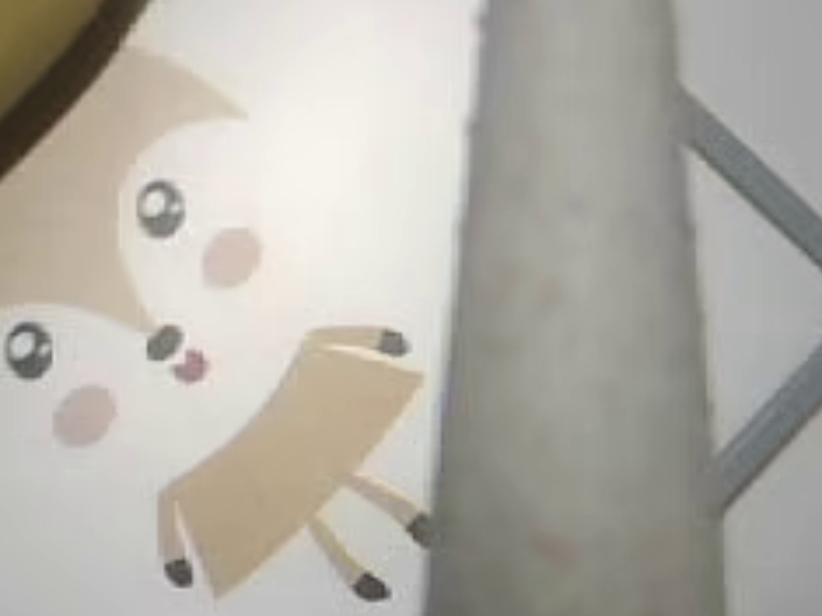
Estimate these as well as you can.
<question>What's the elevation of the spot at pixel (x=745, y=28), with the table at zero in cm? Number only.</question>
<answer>0.0</answer>
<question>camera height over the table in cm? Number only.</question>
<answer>35.8</answer>
